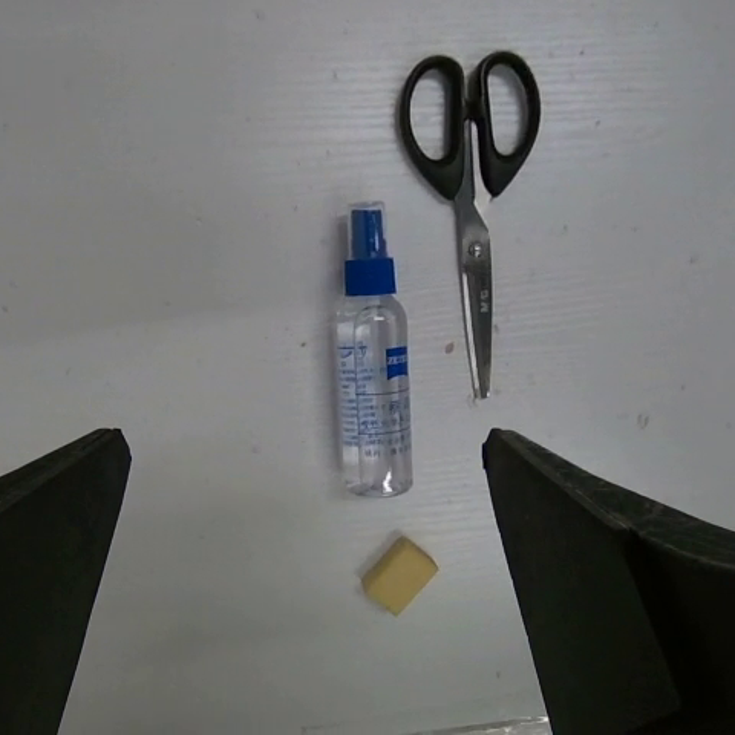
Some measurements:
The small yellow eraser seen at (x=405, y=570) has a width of 2.4 centimetres.
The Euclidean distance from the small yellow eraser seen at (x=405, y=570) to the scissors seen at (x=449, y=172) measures 19.1 centimetres.
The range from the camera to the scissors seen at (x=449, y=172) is 27.2 centimetres.
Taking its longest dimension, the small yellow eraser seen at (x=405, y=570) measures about 3.4 centimetres.
